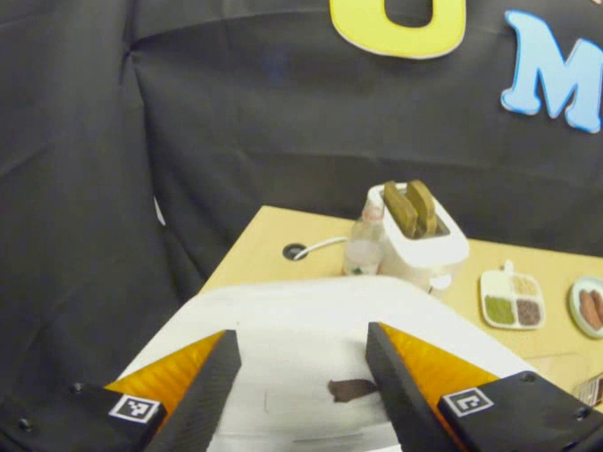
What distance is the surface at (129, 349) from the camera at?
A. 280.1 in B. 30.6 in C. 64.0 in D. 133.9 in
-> B.
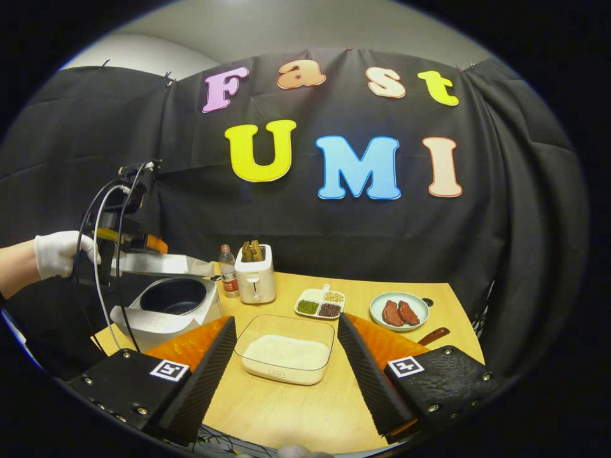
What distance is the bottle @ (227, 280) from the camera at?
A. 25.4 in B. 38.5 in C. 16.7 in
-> A.
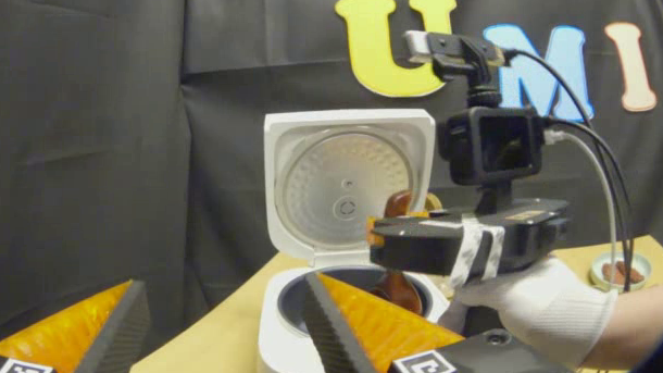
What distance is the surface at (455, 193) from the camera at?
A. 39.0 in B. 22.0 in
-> A.
